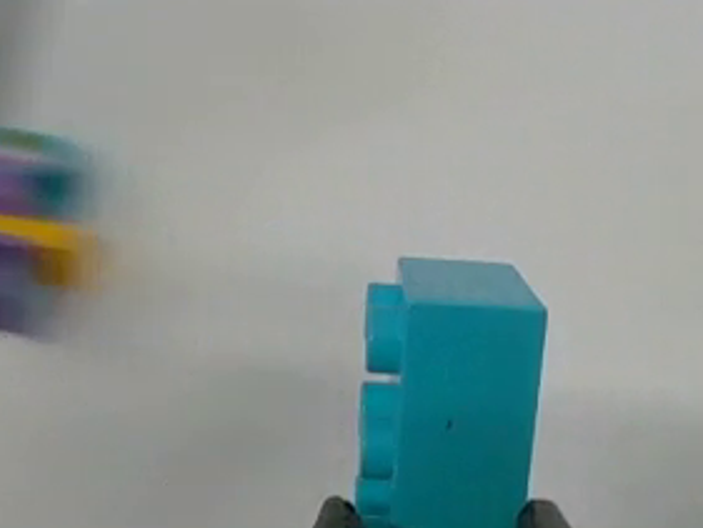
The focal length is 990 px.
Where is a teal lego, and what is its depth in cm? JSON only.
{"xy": [456, 334], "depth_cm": 13.5}
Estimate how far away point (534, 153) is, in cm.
39.2
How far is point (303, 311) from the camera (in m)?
0.449
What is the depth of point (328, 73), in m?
0.475
